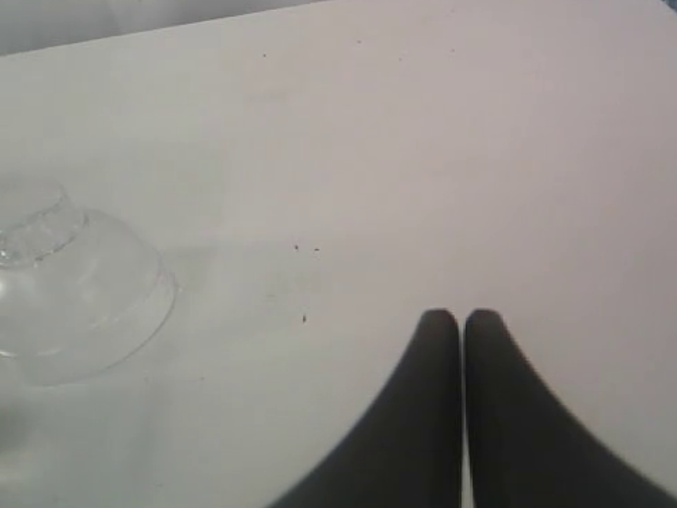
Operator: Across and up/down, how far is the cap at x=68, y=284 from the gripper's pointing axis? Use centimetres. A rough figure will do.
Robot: Left: 18 centimetres; down: 8 centimetres
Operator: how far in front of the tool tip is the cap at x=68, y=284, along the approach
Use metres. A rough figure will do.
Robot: 0.20 metres
